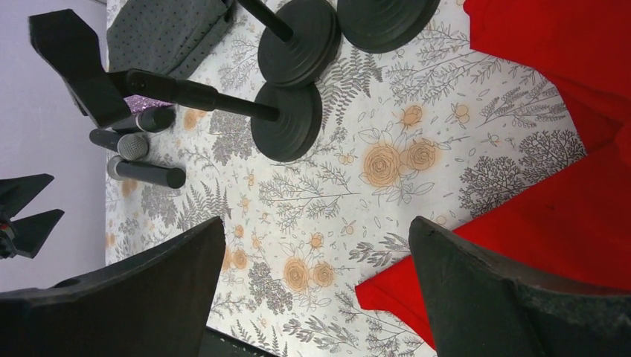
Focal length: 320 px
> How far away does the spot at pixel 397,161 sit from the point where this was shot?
It's roughly 0.314 m from the lens.
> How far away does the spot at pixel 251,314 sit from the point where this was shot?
It's roughly 0.440 m from the lens.
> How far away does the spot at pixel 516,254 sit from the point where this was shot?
It's roughly 0.245 m from the lens.
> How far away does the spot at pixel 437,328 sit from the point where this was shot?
It's roughly 0.115 m from the lens.
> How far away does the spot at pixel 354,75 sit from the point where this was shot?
It's roughly 0.346 m from the lens.
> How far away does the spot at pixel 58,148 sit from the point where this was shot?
It's roughly 0.730 m from the lens.
